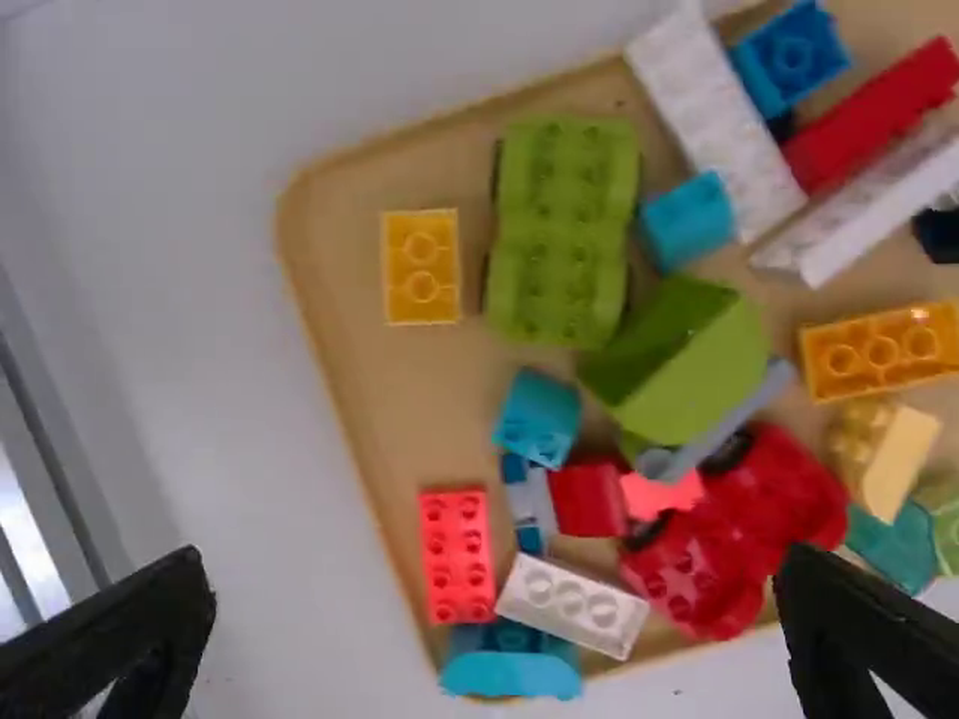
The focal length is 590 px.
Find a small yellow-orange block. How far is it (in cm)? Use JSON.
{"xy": [421, 267], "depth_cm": 24.7}
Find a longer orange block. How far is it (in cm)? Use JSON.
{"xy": [881, 349], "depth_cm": 24.1}
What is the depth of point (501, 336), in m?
0.27
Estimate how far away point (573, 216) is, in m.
0.24
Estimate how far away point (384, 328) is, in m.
0.28
